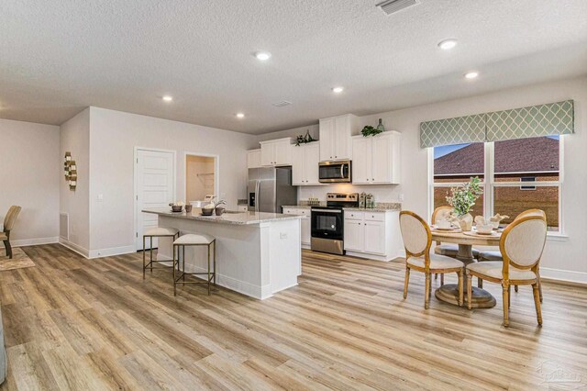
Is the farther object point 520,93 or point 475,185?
point 520,93

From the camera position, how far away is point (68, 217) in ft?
21.5

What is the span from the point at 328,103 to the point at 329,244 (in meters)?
2.53

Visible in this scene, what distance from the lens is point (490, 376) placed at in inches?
79.4

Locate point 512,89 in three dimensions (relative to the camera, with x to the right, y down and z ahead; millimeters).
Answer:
(3108, -1505, 4496)

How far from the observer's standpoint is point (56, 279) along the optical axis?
4227 mm

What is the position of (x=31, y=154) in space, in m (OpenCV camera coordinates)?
(-5.66, -0.88, 6.84)

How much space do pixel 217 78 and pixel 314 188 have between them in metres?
3.45

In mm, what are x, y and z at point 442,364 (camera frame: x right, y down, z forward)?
(1017, 1155, 2160)

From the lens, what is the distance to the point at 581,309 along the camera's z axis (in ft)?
10.3

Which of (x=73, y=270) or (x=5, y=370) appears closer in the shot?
(x=5, y=370)

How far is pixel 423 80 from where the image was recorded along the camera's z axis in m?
4.14

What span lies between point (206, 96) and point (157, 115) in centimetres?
177

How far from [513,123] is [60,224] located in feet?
29.0

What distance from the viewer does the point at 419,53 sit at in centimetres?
335

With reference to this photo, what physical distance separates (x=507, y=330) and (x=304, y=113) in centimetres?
450

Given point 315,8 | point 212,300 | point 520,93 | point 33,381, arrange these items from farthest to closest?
1. point 520,93
2. point 212,300
3. point 315,8
4. point 33,381

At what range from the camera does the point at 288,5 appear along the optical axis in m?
2.50

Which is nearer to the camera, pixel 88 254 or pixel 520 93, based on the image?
pixel 520 93

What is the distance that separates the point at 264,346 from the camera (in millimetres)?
2424

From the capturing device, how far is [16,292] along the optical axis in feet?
12.1

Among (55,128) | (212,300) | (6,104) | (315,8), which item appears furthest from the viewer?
(55,128)

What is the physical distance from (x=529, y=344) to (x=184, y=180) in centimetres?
616
